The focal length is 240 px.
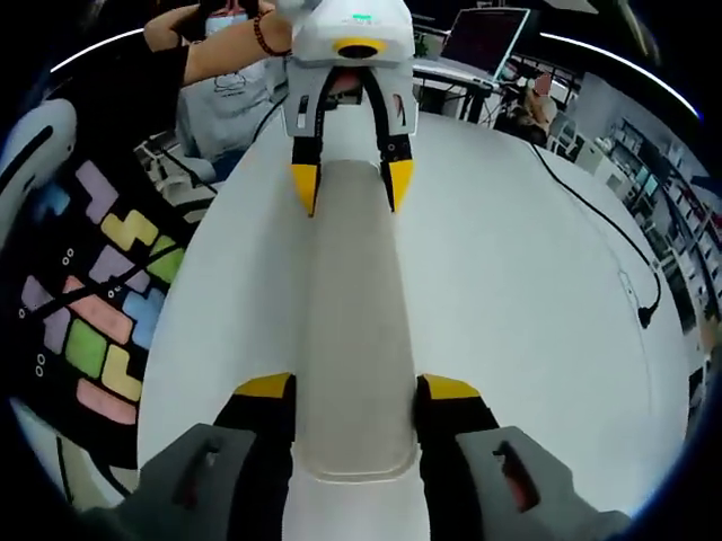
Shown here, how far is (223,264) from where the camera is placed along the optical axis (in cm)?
16.5

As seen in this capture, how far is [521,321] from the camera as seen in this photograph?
15.2cm

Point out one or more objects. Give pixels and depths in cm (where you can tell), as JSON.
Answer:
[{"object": "case", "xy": [348, 316], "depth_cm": 10.8}, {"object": "laptop", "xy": [484, 40]}]

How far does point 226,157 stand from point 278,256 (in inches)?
25.82

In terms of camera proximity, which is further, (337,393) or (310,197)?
(310,197)

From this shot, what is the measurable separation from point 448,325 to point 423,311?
0.78 inches

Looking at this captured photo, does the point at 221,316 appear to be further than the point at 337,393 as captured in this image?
Yes

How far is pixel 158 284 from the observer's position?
15.8cm

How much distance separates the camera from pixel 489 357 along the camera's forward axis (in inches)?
5.32

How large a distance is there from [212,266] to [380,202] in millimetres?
139

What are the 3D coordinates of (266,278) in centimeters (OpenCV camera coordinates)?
(-6.4, 0.6, 16.0)

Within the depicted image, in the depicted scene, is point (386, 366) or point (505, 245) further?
point (505, 245)

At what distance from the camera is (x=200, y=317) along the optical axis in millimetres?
137

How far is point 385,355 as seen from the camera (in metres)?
0.10

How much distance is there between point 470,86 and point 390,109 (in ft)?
1.34

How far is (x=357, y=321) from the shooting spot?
0.350 ft

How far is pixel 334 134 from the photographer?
31.3 cm

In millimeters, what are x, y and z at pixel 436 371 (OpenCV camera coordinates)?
(48, 62, 130)
